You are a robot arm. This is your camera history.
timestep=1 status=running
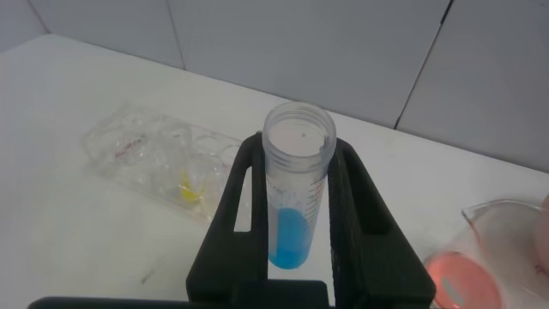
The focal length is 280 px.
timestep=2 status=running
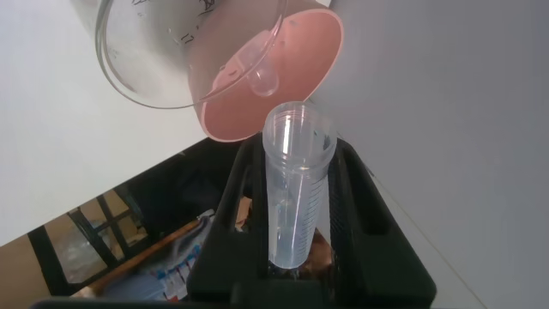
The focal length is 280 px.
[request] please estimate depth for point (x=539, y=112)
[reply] The depth of point (x=539, y=112) is 21 centimetres.
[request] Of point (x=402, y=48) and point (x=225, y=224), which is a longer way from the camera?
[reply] In this photo, of point (x=402, y=48) and point (x=225, y=224), the more distant one is point (x=402, y=48).
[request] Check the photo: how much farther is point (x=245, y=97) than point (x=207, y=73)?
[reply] Relative to point (x=207, y=73), point (x=245, y=97) is further back by 11 centimetres.
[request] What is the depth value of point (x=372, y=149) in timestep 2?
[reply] Measured from the camera, point (x=372, y=149) in timestep 2 is 40 centimetres away.
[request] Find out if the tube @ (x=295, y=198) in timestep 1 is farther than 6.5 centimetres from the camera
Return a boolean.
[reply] true
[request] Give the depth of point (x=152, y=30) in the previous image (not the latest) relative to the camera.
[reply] Looking through the camera, point (x=152, y=30) in the previous image (not the latest) is about 51 centimetres away.
